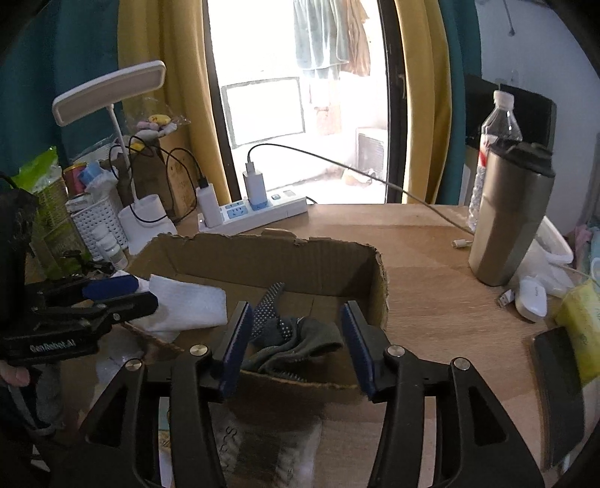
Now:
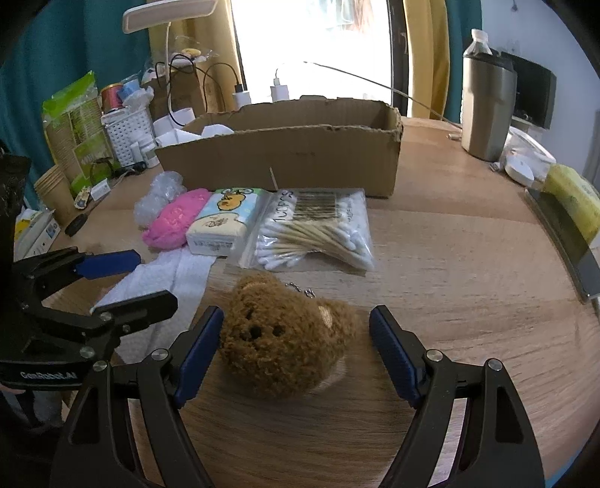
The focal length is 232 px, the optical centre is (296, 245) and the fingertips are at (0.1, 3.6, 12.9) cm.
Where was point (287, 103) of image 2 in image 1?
[247, 240]
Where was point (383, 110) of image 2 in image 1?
[371, 260]
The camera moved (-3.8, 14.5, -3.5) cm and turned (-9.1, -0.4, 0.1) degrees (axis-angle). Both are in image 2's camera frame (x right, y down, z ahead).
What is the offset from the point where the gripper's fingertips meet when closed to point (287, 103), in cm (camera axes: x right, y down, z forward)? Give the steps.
Same point in image 1: (247, 240)
Lens distortion: too large to triangulate
Depth ≈ 26.4 cm
Right of the camera ≈ -1.2 cm
Down from the camera ≈ -18.6 cm
Offset = (right, down, depth) − fingertips = (-1.2, -18.6, 26.4) − (0.1, 3.6, 12.9) = (-1.3, -22.2, 13.5) cm
Between the fingers? no
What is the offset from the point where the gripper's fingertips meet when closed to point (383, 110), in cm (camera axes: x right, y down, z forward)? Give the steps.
Same point in image 1: (371, 260)
Lens distortion: too large to triangulate
Depth ≈ 23.2 cm
Right of the camera ≈ 10.6 cm
Down from the camera ≈ -16.4 cm
Offset = (right, down, depth) − fingertips = (10.6, -16.4, 23.2) − (0.1, 3.6, 12.9) = (10.5, -20.0, 10.3) cm
Between the fingers? no
